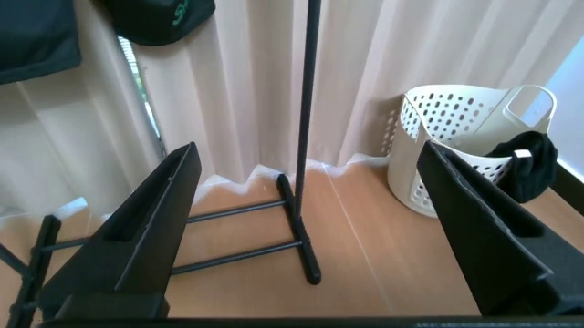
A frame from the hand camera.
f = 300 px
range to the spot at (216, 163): 1041 millimetres
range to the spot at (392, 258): 931 millimetres
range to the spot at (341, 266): 906 millimetres
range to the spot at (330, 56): 879 millimetres
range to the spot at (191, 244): 940 millimetres
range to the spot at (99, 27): 600 millimetres
